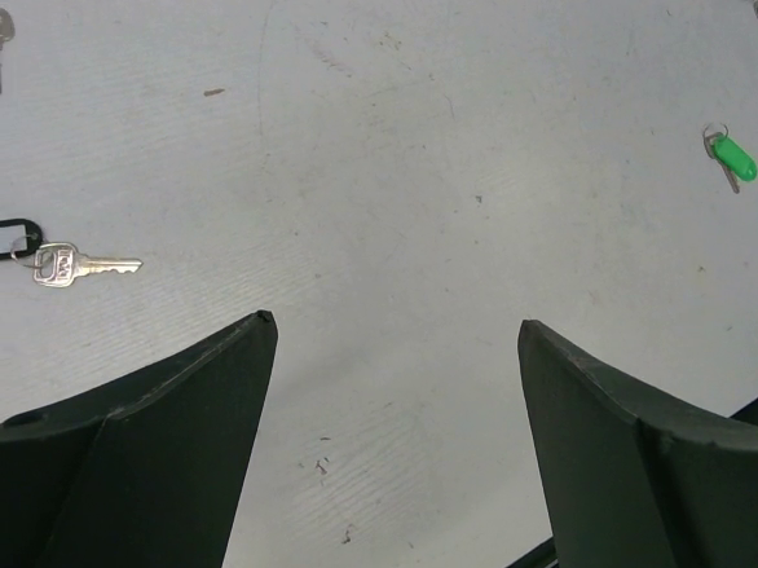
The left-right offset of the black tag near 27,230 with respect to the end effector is 206 millimeters left.
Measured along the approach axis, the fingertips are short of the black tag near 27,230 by 106 millimeters.
